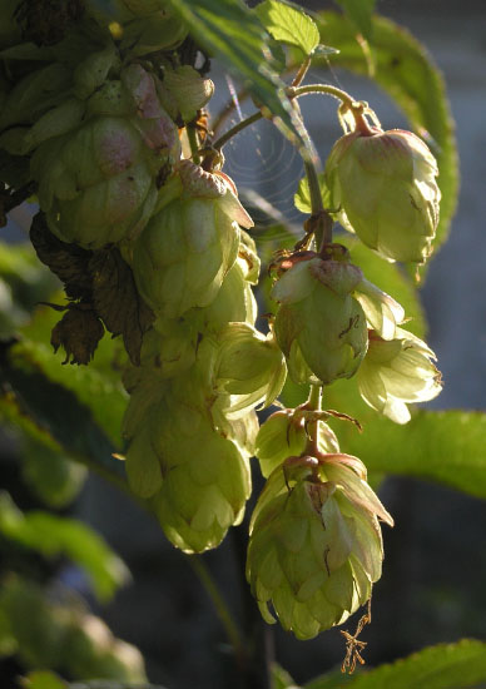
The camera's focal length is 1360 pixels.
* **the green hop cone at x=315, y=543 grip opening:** 27mm
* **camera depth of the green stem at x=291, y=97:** 274mm
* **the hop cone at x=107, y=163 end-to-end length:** 35mm
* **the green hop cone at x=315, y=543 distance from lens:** 272mm
